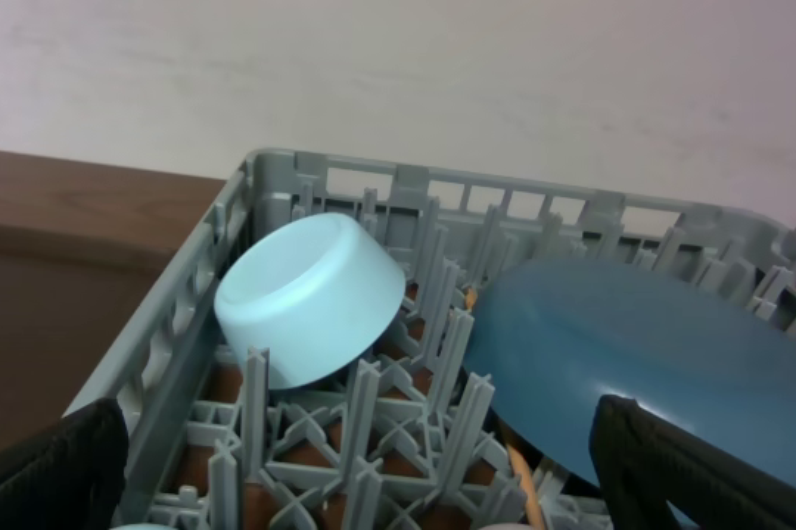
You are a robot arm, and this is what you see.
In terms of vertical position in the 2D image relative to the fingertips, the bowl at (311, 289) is further up.
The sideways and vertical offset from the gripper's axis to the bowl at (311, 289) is 19 millimeters to the left and 41 millimeters down.
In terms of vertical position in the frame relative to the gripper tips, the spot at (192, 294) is further up.
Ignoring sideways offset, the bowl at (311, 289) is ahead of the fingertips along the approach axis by 142 millimeters.
